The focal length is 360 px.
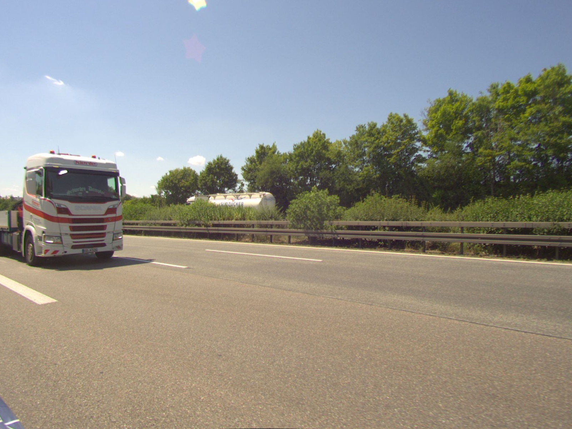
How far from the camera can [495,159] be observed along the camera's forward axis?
34.7 m

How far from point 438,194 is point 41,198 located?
3490cm

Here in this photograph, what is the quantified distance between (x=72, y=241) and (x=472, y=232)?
14.7 m

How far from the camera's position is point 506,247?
1308cm

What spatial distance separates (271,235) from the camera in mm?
18463

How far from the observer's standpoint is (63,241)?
12.2 metres

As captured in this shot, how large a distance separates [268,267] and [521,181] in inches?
1431

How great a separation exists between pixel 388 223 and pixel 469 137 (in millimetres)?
32151

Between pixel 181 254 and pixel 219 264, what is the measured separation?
12.4 feet

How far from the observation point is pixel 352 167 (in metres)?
44.6

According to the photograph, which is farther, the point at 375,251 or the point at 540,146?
the point at 540,146

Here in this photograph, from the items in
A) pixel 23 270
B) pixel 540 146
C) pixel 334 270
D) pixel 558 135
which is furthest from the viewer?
pixel 540 146

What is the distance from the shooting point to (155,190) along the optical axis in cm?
6932

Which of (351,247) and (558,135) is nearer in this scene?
(351,247)

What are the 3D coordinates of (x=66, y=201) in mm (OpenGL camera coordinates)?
(-7928, 466, -12434)

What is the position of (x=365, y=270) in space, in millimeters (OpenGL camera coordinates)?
(2058, -1423, -9457)

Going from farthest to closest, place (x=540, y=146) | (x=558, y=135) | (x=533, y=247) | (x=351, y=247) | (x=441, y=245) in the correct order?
1. (x=540, y=146)
2. (x=558, y=135)
3. (x=351, y=247)
4. (x=441, y=245)
5. (x=533, y=247)

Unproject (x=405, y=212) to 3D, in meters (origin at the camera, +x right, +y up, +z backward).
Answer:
(5.27, 0.07, -16.13)

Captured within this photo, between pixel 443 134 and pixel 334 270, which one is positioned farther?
pixel 443 134

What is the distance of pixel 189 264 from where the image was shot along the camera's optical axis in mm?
11003

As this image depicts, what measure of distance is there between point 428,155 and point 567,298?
117ft

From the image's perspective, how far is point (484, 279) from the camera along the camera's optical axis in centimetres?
798

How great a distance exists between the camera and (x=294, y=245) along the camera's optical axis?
58.5ft
